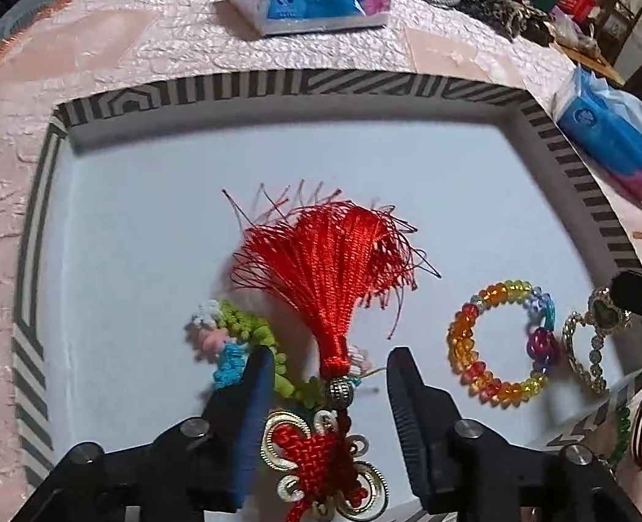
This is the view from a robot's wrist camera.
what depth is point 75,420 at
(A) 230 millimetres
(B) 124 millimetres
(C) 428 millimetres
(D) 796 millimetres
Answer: B
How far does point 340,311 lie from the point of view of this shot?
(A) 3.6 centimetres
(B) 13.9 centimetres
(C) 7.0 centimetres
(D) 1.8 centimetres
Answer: B
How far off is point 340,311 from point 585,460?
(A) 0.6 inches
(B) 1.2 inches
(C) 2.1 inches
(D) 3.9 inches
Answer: D
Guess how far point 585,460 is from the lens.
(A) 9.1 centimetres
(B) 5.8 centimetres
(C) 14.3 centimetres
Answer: B
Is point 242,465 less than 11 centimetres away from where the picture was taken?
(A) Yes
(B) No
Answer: A
